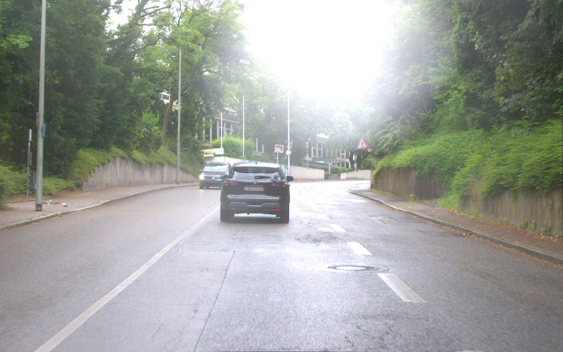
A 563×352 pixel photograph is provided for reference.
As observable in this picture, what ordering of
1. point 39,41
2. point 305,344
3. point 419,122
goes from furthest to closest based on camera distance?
point 419,122 → point 39,41 → point 305,344

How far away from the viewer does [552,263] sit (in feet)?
56.2

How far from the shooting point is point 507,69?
91.2ft

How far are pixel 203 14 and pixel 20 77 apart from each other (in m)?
37.4

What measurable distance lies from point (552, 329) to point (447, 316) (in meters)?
1.19

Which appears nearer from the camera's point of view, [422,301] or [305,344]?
[305,344]

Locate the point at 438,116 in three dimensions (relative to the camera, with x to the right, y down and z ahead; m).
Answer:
(7.57, -2.66, 47.93)

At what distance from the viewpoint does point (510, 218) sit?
1025 inches

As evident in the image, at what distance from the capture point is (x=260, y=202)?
83.3 ft

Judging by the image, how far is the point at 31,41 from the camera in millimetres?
34581

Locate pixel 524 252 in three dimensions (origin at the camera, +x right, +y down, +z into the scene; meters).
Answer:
(4.75, 1.54, 19.52)

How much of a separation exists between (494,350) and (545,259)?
32.2ft

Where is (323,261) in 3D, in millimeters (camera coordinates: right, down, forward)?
(723, 1449, 16400)

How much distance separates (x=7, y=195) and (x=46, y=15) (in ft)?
33.6

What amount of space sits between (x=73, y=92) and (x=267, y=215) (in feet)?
63.2

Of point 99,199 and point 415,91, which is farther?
point 415,91

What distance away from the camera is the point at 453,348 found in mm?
8741

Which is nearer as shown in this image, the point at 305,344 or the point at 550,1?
the point at 305,344

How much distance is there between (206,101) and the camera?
7945 centimetres

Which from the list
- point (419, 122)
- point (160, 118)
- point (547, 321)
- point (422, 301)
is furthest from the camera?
point (160, 118)

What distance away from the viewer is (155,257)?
16.7 metres

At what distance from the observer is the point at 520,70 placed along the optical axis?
22.9 metres

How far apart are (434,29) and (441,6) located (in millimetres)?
1457
